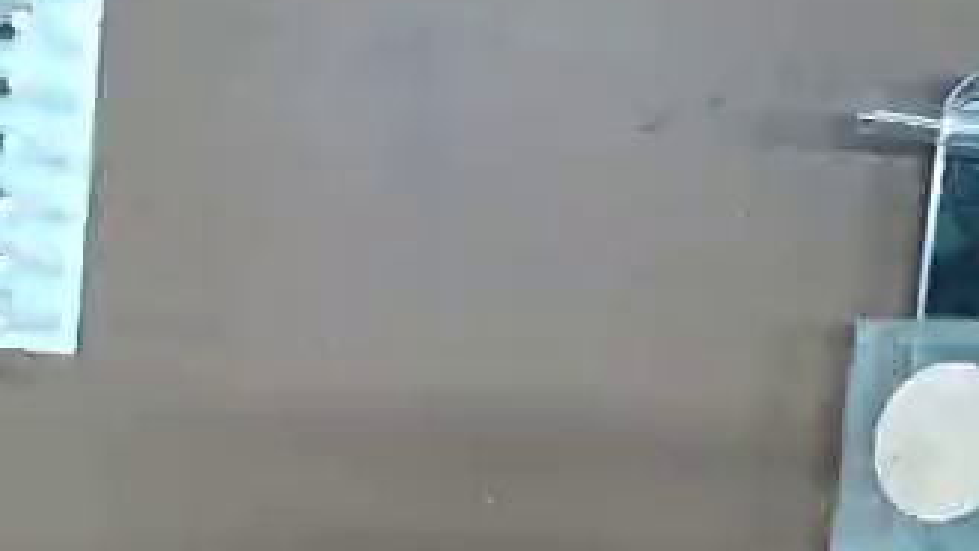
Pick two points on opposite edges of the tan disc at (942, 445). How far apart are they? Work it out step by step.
Actual size ≈ 8.4 cm
Endpoints: (936, 523), (949, 363)
Size in the image = √((949 − 936)² + (523 − 363)²) = 161 px
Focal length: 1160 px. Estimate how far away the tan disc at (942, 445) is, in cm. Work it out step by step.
Depth = focal length × actual size / size in the image = 1160 × 8.4 / 161 = 60.5 cm
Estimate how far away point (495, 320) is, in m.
0.604
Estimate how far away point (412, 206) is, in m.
0.597
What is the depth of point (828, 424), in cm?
60.7
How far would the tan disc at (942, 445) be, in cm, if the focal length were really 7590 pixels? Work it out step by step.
Depth = focal length × actual size / size in the image = 7590 × 8.4 / 161 = 396.0 cm
